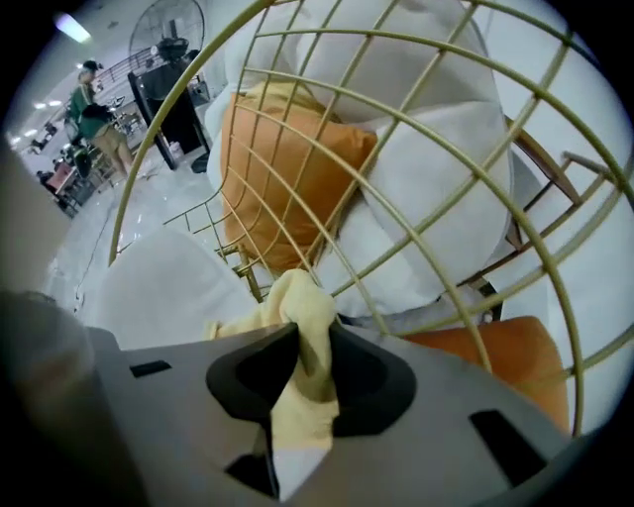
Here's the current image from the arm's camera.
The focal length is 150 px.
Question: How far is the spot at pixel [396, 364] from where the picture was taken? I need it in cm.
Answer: 5.1 centimeters

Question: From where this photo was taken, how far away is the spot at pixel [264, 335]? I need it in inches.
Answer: 3.3 inches

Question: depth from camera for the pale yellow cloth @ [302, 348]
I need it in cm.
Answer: 10.4 centimeters

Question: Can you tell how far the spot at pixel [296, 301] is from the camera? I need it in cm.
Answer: 11.4 centimeters

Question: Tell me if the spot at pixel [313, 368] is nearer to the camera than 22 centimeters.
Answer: yep

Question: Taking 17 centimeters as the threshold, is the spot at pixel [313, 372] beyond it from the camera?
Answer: nope

